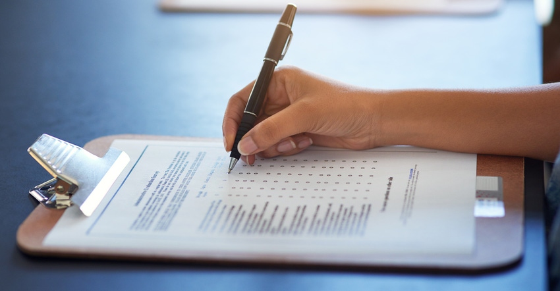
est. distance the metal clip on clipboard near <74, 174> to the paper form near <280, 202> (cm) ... 15.0
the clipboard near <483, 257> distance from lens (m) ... 0.574
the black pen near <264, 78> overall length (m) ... 0.142
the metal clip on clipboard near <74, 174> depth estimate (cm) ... 66.5
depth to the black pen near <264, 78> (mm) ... 734
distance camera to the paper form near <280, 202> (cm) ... 64.1
